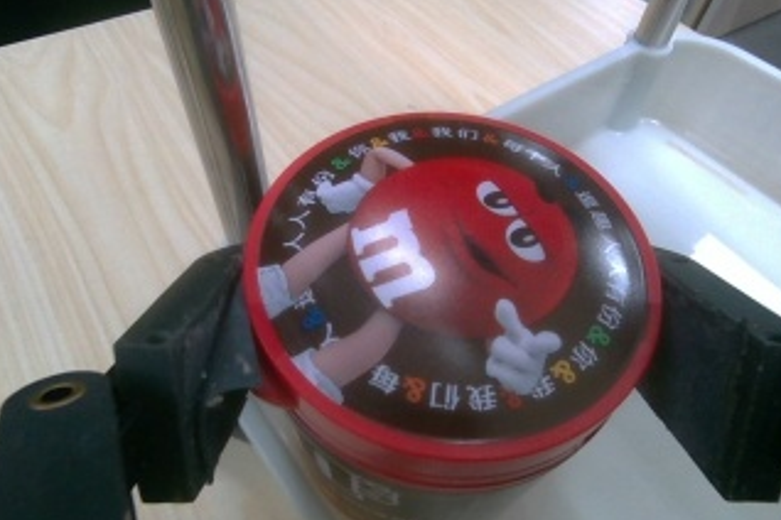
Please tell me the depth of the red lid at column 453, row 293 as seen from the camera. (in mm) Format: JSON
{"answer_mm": 78}

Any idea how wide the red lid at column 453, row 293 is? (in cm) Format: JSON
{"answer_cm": 6.1}

